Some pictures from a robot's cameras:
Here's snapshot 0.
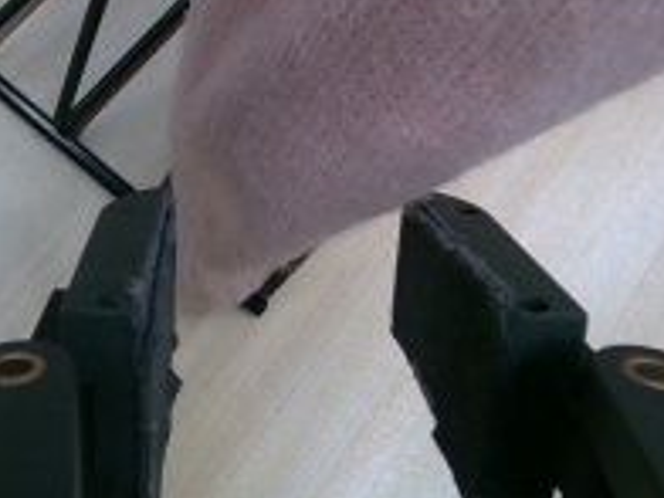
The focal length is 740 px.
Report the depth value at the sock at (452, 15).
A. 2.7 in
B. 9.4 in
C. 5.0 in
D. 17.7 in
A. 2.7 in
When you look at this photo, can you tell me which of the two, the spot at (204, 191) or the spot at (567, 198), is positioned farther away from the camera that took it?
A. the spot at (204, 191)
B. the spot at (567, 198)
B. the spot at (567, 198)
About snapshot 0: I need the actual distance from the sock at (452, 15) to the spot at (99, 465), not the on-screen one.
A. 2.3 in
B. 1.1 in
A. 2.3 in
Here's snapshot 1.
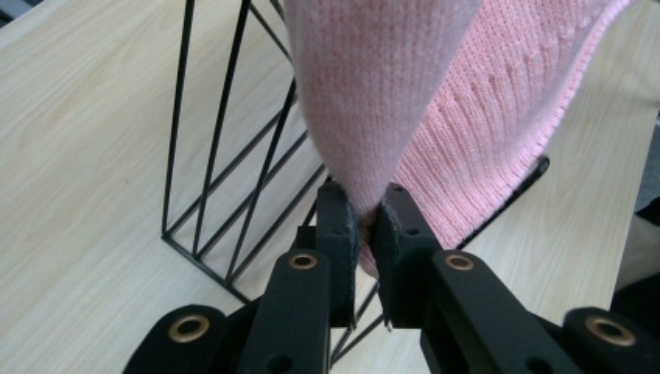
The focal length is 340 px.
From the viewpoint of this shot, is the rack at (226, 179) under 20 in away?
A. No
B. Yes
B. Yes
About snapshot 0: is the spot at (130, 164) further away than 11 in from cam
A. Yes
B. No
B. No
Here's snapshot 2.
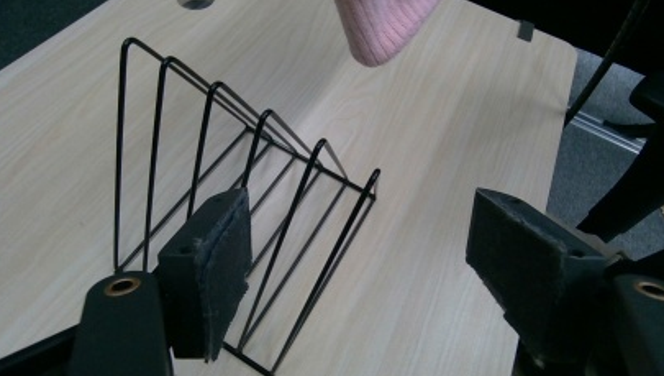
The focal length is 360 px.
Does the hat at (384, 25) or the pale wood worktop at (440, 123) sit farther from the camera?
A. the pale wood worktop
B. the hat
A. the pale wood worktop
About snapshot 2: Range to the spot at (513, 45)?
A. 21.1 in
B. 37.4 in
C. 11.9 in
A. 21.1 in
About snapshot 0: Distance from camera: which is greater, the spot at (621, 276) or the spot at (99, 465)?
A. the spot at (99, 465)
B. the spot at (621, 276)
B. the spot at (621, 276)
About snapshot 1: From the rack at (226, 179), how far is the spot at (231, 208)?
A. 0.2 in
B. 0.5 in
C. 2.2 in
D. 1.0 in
D. 1.0 in
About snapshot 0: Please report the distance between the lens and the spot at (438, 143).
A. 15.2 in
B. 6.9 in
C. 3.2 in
C. 3.2 in
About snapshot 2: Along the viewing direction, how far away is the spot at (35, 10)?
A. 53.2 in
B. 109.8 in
A. 53.2 in
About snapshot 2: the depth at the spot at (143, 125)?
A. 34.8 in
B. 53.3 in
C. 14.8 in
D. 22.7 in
C. 14.8 in
